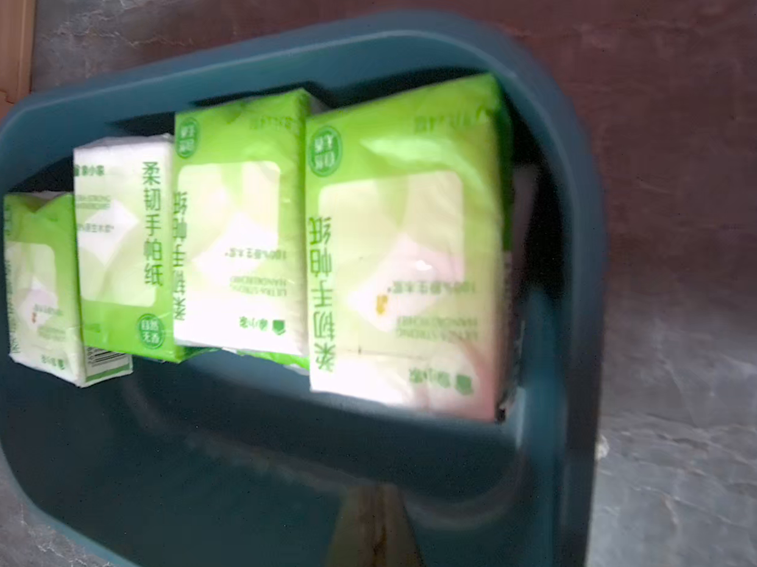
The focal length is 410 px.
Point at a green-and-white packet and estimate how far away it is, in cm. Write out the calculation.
Position in the image: (46, 345)
Edges: (12, 193), (80, 386)
Apparent size = √((80 - 12)² + (386 - 193)²) = 205 px
Physical size ≈ 8.3 cm
Depth = focal length × physical size / apparent size = 410 × 8.3 / 205 = 16.6 cm
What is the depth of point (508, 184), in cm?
9.6
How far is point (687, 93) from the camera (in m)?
0.124
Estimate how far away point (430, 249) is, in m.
0.097
